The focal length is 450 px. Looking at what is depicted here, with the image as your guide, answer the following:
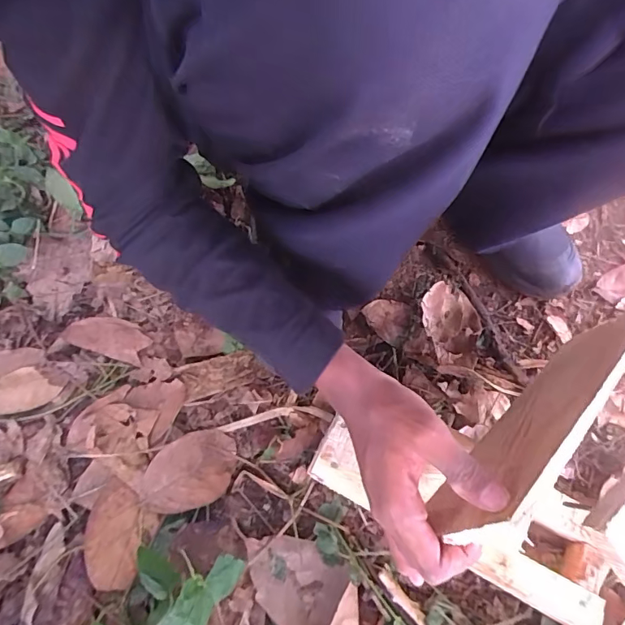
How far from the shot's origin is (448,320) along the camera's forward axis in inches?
20.79

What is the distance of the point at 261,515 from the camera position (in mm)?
453

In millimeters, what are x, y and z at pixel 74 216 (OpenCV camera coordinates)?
(-286, -118, 564)

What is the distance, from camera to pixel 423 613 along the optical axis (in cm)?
40.7

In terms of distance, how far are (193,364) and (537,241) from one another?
1.379ft

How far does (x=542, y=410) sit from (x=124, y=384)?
0.40 m

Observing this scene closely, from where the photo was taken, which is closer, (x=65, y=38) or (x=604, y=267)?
(x=65, y=38)

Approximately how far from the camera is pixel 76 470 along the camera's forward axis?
462mm

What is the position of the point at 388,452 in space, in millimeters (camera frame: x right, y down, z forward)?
(49, 88, 291)

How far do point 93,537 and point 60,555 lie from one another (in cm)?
3.1

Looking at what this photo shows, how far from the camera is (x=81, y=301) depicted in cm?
53.4

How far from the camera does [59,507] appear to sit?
44.4 cm

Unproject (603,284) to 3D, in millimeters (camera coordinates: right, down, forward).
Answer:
(376, -37, 560)

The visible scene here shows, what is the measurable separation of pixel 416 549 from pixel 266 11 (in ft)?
0.95

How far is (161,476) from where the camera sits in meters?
0.45

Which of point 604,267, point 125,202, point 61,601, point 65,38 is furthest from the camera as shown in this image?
point 604,267

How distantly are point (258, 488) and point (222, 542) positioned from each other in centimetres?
5.6

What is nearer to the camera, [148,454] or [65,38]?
[65,38]

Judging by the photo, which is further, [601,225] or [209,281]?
[601,225]

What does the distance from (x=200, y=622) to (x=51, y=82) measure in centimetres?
36.9

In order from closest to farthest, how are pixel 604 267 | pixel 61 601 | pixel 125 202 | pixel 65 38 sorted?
1. pixel 65 38
2. pixel 125 202
3. pixel 61 601
4. pixel 604 267

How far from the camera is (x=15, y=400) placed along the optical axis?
0.47m

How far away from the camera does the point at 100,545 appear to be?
1.399 feet
